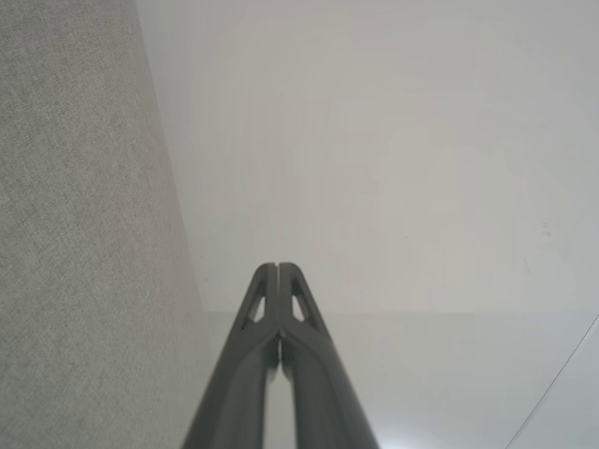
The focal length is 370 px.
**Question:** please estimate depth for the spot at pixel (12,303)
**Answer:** 16.3 cm

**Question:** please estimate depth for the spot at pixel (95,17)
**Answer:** 23.3 cm

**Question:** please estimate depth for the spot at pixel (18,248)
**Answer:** 16.5 cm

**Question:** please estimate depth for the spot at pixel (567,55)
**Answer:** 43.3 cm

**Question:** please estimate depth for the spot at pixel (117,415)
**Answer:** 26.3 cm

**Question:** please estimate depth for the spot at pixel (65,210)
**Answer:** 20.0 cm

